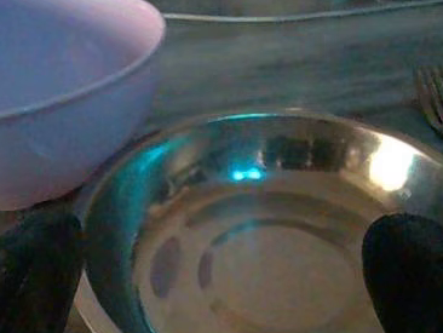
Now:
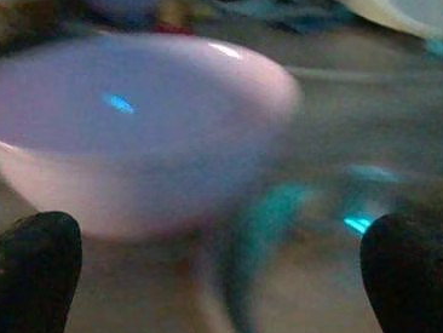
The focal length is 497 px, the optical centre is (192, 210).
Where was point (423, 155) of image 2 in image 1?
[318, 94]
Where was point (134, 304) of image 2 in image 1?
hidden
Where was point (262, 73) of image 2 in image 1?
[135, 17]
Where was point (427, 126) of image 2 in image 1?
[324, 64]
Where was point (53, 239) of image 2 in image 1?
on the gripper
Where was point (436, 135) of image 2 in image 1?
[332, 72]
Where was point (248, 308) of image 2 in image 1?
[125, 269]
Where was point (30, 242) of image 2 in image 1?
on the gripper
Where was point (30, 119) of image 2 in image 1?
out of view
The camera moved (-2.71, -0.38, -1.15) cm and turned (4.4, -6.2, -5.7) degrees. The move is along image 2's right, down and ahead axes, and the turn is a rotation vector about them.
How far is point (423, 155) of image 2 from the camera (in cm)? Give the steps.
Same point in image 1: (318, 94)
Lens distortion: small
Corrected for the turn = (318, 94) rotated by (-4.4, 6.2, 5.7) degrees = (384, 146)
Parallax in x = 384 - 423 = -39 px
Pixels from centre = 384 - 192 = 192 px
Depth = (focal length * move right - pixels from centre * move ahead) / parallax = (497 * (-2.71) - 192 * (-1.15)) / (-39) = (-1346.87 - (-220.8)) / (-39) = -1126.07 / (-39) = 28.9 cm
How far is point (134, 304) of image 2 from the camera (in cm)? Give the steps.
Same point in image 1: hidden, so can't triangulate
Estimated depth: about 19.1 cm
